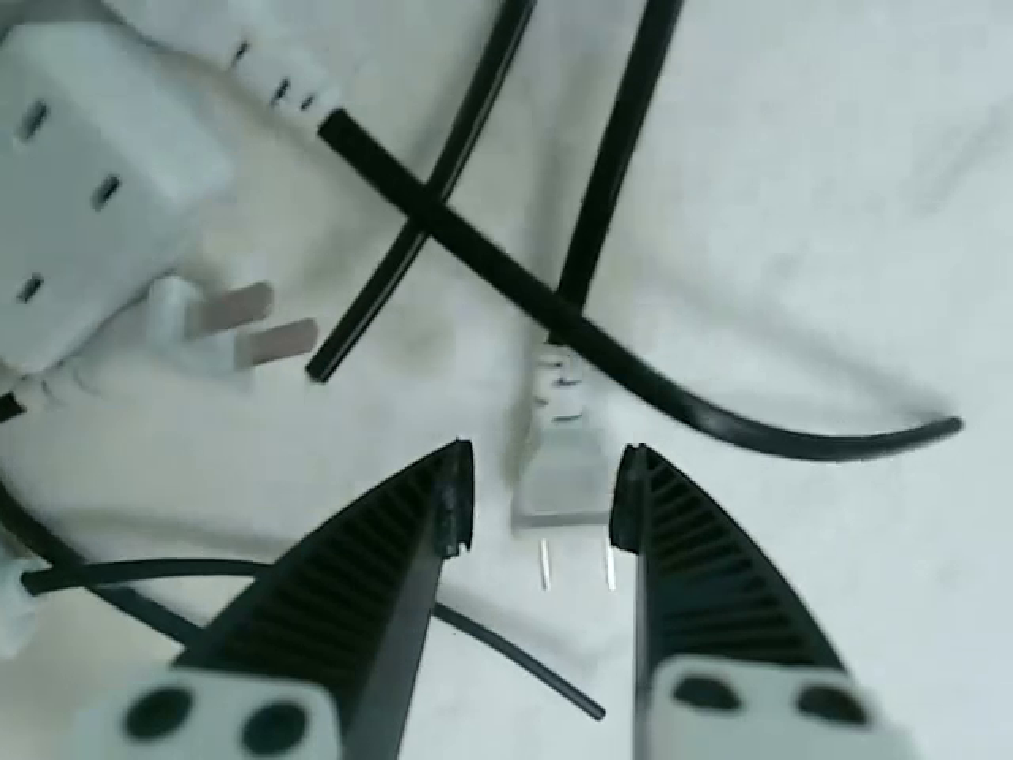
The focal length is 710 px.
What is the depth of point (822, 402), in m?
0.132
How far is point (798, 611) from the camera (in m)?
0.088
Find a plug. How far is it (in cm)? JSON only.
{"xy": [564, 490], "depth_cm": 13.2}
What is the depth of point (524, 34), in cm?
10.4
